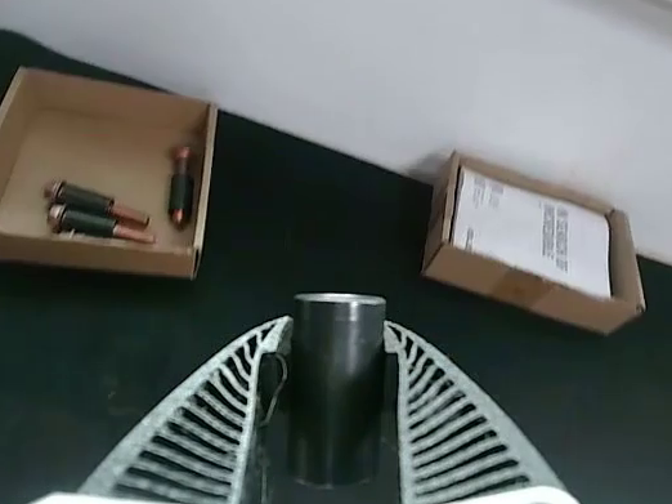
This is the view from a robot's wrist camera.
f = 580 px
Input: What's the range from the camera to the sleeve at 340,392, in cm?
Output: Maybe 11.9 cm.
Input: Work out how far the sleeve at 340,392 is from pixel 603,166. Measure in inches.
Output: Just about 20.0 in.
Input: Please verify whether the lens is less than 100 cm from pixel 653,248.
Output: Yes
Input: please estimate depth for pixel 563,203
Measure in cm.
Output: The camera is 55.3 cm from pixel 563,203.
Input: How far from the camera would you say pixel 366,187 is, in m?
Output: Around 0.572 m.
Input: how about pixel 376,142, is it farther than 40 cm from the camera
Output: Yes
